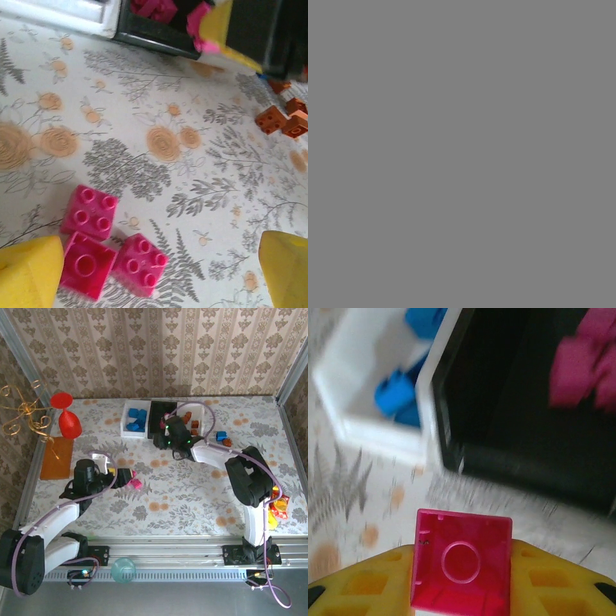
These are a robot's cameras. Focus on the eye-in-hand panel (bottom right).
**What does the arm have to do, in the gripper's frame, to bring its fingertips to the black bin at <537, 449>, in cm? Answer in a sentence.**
I can touch the black bin at <537, 449> with my fingertips by moving 5.9 cm right, 0.3 cm up and 10.0 cm forward.

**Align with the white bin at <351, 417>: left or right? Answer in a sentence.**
To center on the white bin at <351, 417>, the arm must translate left.

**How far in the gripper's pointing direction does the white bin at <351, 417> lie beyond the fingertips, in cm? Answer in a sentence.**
Looking down the gripper's axis, the fingertips are behind the white bin at <351, 417> by 14.5 cm.

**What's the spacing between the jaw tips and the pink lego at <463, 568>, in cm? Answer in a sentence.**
The Euclidean distance from the gripper fingertips to the pink lego at <463, 568> is 1.5 cm.

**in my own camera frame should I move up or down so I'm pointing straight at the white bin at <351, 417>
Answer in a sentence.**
To be aimed dead at the white bin at <351, 417>, I should move in my camera view up.

